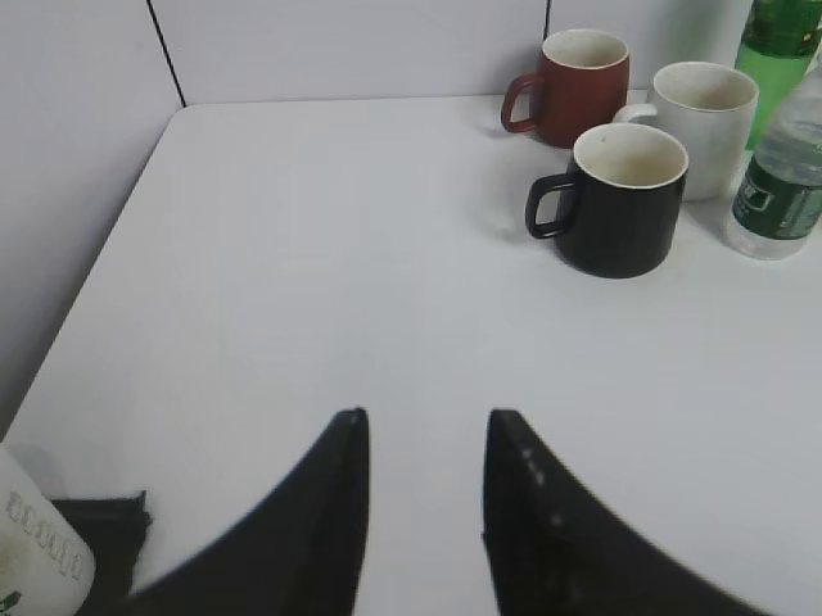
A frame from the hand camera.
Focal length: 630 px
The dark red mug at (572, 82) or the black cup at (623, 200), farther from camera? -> the dark red mug
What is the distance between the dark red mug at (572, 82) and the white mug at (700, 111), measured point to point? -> 11.5 cm
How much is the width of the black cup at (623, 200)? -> 10.3 cm
